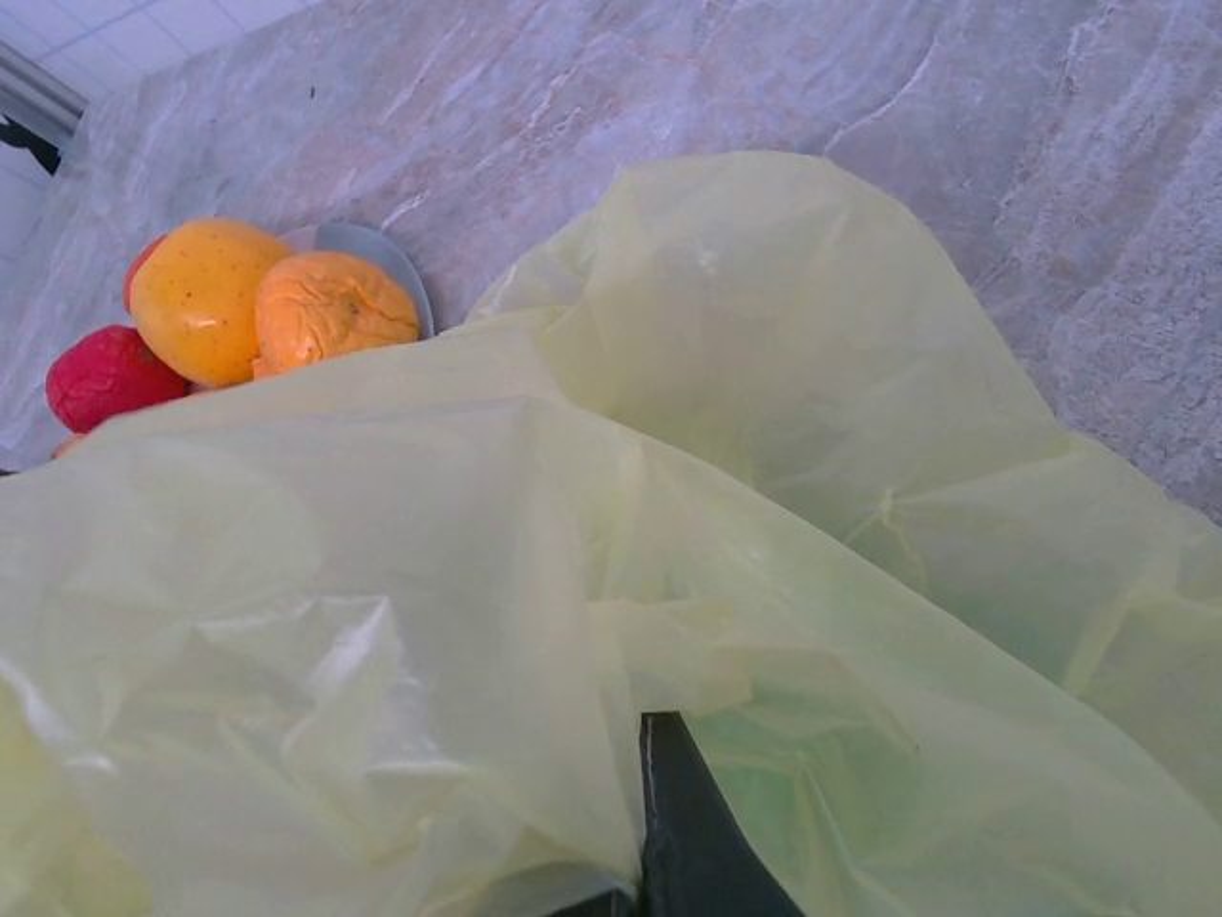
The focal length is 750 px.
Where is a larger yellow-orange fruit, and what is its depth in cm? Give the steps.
Position in the image: (193, 291)
Edges: (178, 371), (225, 219)
Apparent span = sqrt((225 - 178)^2 + (371 - 219)^2) = 159 px
Real span ≈ 7.2 cm
Distance = focal length * real span / apparent span = 750 * 7.2 / 159 = 34.0 cm
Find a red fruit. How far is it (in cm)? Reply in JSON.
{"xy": [107, 373], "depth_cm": 37.9}
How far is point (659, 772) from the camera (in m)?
0.074
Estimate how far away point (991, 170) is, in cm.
24.2
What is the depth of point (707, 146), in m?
0.305
